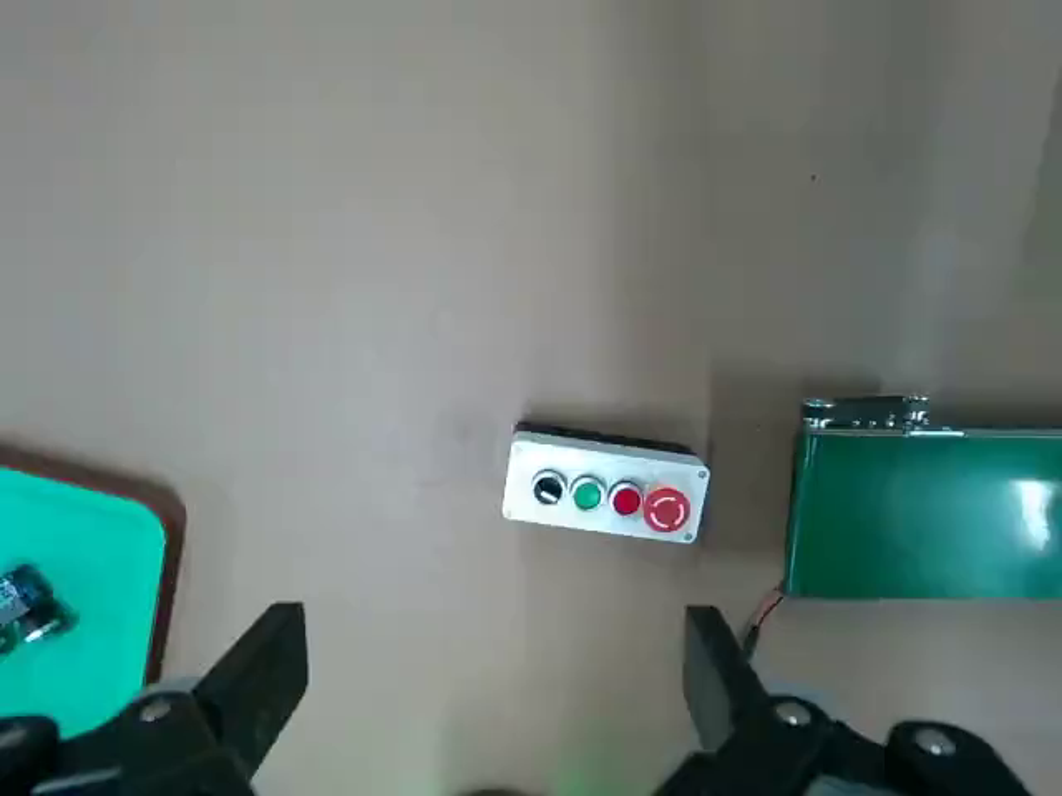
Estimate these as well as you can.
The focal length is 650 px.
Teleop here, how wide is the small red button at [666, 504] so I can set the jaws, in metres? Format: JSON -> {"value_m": 0.037}
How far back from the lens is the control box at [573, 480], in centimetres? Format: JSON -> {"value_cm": 54.9}
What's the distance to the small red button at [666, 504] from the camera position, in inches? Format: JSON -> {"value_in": 21.2}
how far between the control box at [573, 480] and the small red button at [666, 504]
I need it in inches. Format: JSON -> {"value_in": 3.2}
